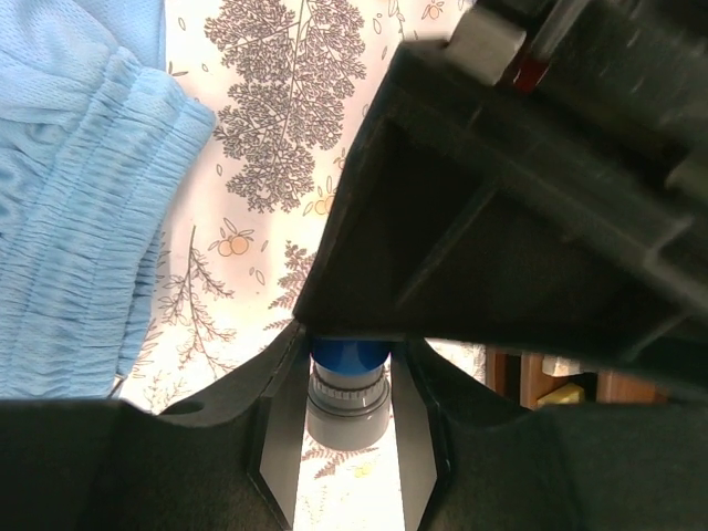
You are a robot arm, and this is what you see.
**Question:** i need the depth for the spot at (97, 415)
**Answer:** 0.034 metres

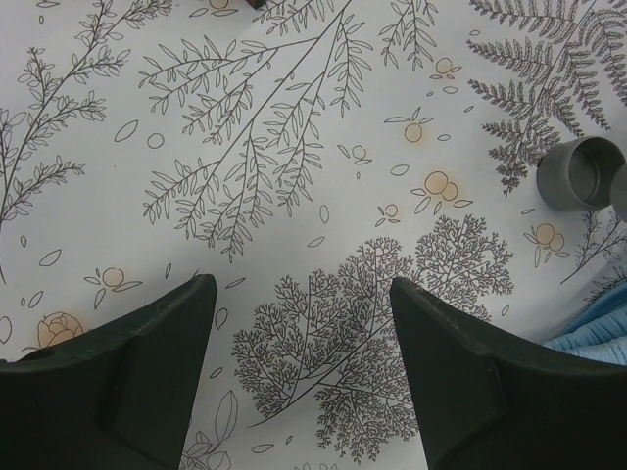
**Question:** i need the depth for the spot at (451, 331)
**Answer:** 0.091 metres

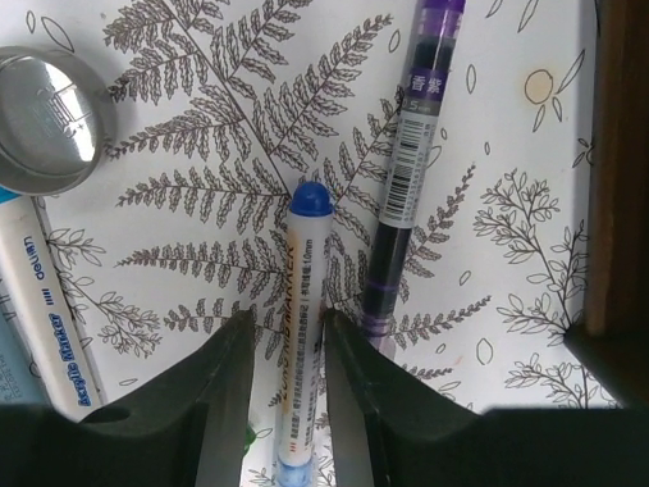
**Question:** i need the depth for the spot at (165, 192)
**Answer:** 0.133 metres

